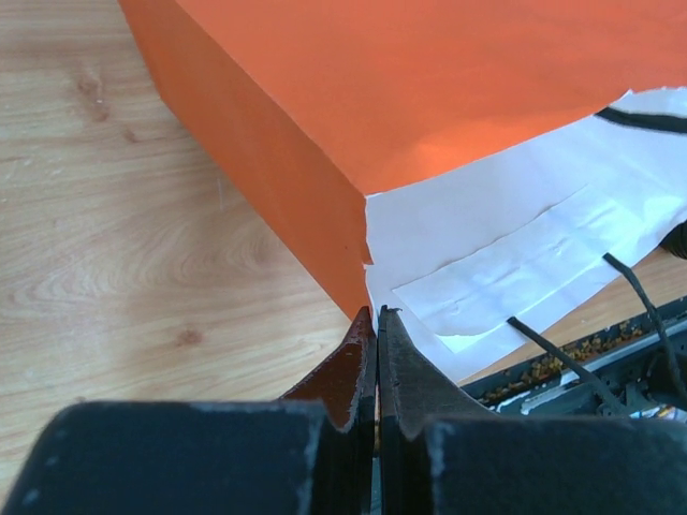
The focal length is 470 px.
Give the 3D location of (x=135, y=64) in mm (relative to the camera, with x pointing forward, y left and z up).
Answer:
(311, 133, 124)

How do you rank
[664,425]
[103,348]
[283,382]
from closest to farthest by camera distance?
[664,425], [103,348], [283,382]

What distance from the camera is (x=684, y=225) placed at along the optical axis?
0.485m

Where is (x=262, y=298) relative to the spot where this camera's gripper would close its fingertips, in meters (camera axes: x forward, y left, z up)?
(0.208, 0.072, -0.012)

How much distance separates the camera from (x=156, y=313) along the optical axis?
33.1 cm

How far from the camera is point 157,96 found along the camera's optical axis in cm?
31.7

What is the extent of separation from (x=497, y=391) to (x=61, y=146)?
0.430 m

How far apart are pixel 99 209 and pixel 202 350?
11.7 centimetres

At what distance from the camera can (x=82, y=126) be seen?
0.304 meters

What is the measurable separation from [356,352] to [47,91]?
291 mm

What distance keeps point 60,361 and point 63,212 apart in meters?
0.095

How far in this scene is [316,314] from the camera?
1.224 ft

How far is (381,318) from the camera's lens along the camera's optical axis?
13.1cm

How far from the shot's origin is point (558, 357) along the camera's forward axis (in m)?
0.495

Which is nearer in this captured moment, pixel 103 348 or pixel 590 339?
pixel 103 348

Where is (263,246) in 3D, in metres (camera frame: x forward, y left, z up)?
(0.353, 0.059, 0.008)

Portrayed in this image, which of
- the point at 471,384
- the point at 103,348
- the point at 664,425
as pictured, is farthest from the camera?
the point at 471,384

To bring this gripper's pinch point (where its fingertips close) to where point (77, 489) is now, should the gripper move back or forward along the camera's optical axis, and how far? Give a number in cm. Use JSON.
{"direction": "back", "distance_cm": 11.7}

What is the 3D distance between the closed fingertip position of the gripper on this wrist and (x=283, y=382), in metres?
0.242

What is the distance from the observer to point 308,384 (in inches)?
3.43

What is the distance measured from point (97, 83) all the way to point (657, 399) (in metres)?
0.637

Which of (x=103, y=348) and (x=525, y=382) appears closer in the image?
(x=103, y=348)

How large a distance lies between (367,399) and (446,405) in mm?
14

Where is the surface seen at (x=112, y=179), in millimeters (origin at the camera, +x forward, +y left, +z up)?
(313, 149, 50)

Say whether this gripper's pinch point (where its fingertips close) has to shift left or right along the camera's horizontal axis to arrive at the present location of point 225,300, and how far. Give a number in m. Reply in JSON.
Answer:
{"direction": "left", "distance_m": 0.096}

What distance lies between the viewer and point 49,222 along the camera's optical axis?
303 millimetres
